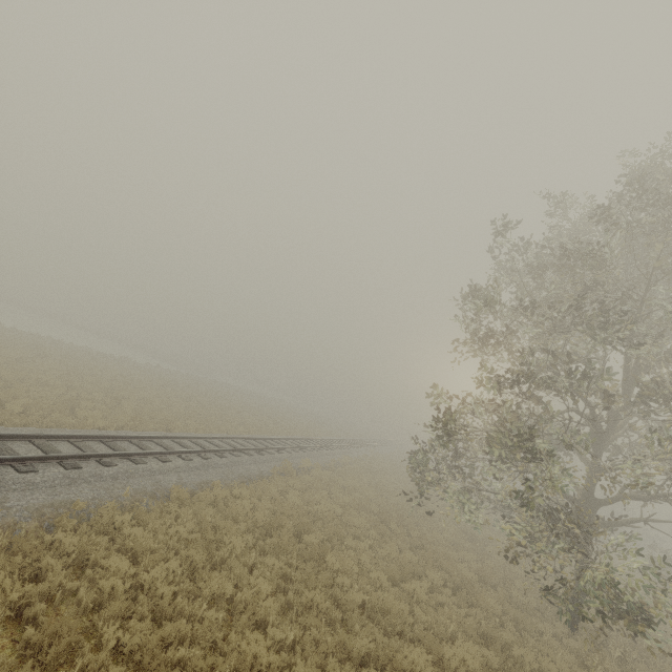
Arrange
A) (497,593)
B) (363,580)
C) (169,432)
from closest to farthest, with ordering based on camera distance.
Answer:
(363,580), (497,593), (169,432)

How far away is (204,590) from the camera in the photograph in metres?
6.88

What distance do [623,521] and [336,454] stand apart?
18.3m

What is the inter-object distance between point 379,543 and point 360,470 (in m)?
12.2

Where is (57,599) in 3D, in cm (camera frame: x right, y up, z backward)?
(-478, -451, -576)

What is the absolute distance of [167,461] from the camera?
39.8ft

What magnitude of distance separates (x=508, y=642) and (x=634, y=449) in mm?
10955

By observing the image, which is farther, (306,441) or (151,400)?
(306,441)

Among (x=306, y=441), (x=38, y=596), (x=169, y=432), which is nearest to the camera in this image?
(x=38, y=596)

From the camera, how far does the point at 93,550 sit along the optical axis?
22.9ft

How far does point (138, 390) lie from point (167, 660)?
20.4m

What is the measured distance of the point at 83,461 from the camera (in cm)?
985

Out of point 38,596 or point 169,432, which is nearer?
point 38,596

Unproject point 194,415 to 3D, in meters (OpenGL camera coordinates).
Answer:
(-9.48, -5.32, -22.55)

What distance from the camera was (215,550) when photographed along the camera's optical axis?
8.69 meters

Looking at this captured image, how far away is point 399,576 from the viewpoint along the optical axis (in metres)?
10.8

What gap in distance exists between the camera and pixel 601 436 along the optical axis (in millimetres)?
13094

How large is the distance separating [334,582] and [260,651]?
13.7 ft

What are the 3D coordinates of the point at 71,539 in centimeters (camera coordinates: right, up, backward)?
(-534, -411, -679)

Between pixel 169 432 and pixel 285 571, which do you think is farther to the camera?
pixel 169 432

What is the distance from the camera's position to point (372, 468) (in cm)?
2723

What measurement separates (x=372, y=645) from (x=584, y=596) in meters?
9.93

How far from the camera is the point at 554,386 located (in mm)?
9922
